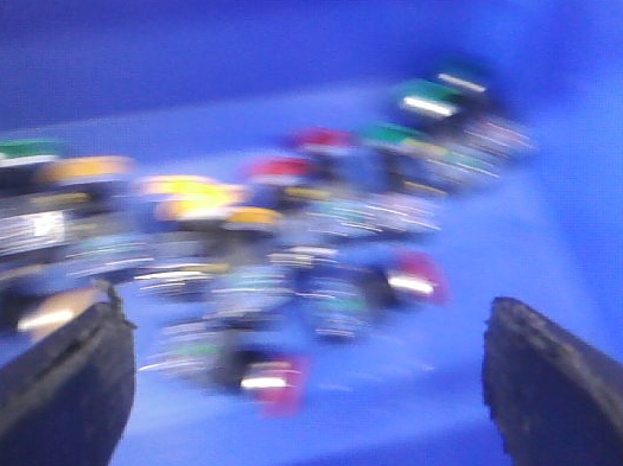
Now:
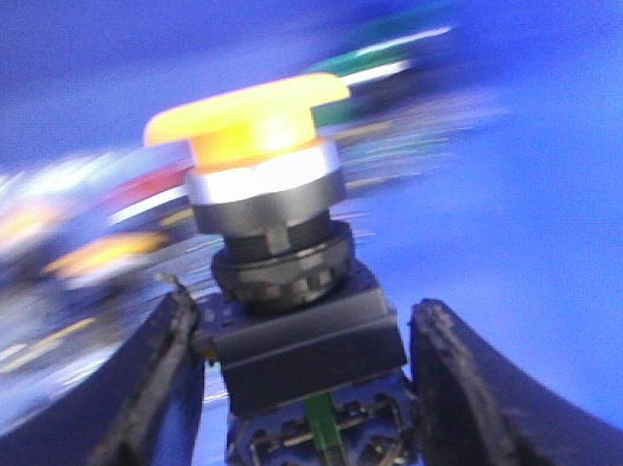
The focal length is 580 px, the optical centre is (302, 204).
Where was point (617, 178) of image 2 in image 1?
out of view
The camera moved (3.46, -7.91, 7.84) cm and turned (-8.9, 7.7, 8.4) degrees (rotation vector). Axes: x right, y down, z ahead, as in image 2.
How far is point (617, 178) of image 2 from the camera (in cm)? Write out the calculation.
Same point in image 1: out of view, so can't triangulate
Depth ≈ 28.6 cm
